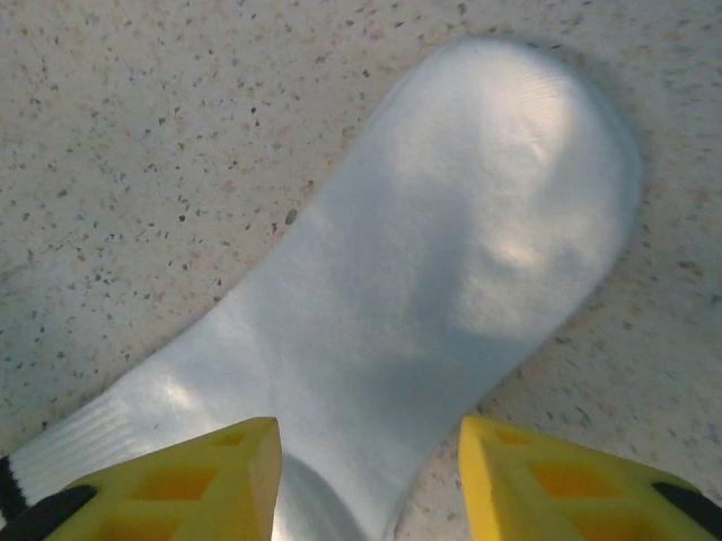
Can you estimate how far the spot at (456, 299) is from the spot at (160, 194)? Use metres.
0.111
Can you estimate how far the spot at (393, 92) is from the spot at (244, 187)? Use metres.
0.059
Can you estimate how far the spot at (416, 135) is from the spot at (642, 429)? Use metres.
0.107
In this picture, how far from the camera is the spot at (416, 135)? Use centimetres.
14.0
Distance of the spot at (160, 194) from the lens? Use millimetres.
159
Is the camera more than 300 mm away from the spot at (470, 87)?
Nope.
